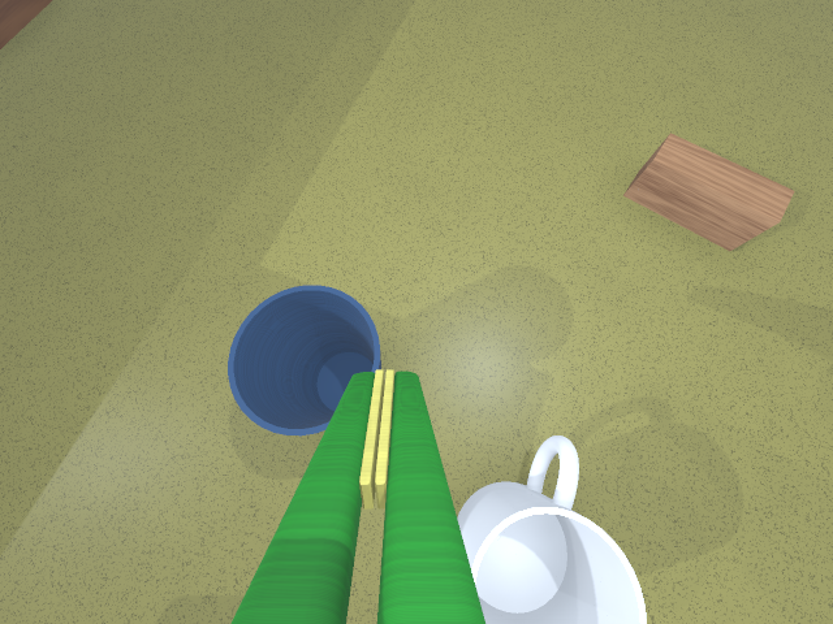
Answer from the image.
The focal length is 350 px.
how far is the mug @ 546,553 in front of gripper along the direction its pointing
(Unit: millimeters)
About 43 millimeters along the axis.
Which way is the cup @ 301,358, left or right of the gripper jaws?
Left, that's it.
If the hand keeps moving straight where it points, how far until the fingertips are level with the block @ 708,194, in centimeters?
20.3 centimeters forward.
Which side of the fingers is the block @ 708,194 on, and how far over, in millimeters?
Best guess: 246 millimeters right.
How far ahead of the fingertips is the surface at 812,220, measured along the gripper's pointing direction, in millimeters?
228 millimeters along the approach axis.
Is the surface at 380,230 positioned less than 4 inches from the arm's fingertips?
Nope
